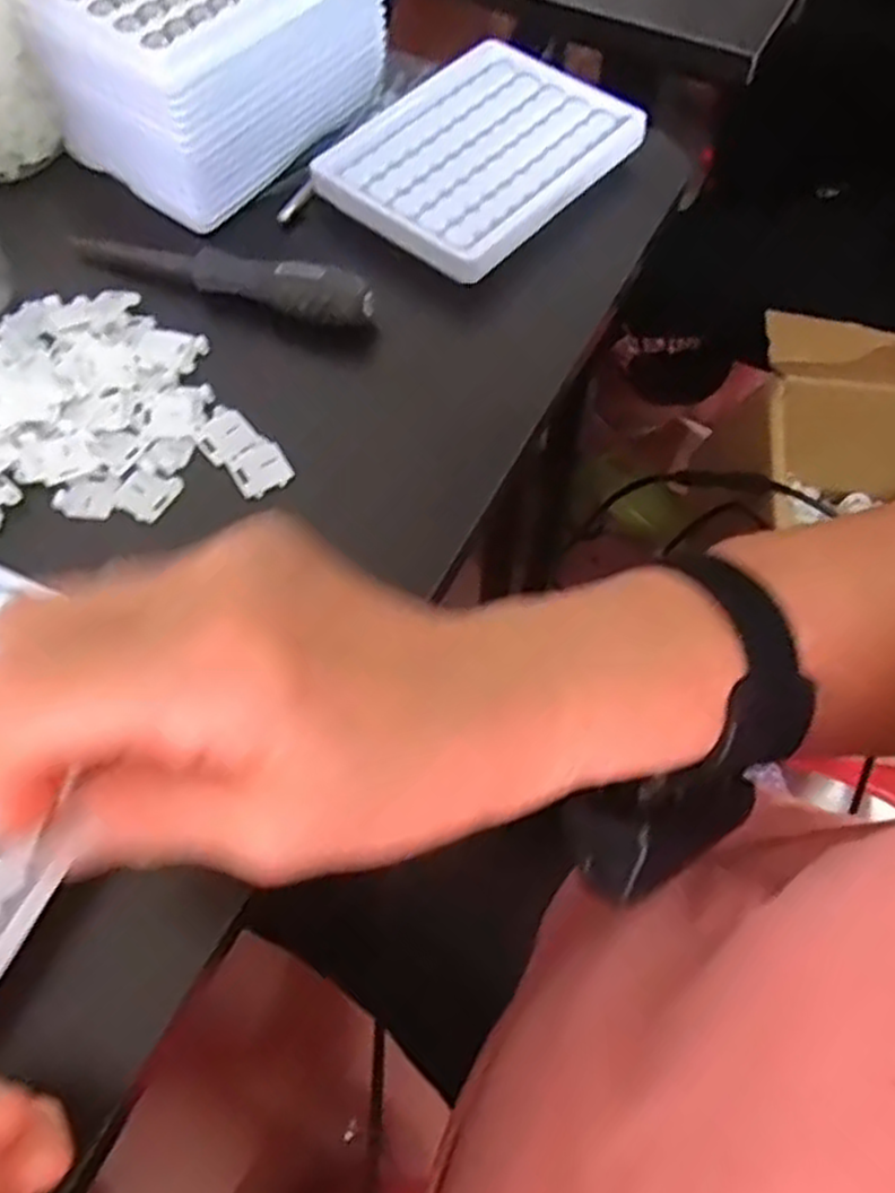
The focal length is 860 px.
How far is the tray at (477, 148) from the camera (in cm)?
39.4
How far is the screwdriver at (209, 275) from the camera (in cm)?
36.8
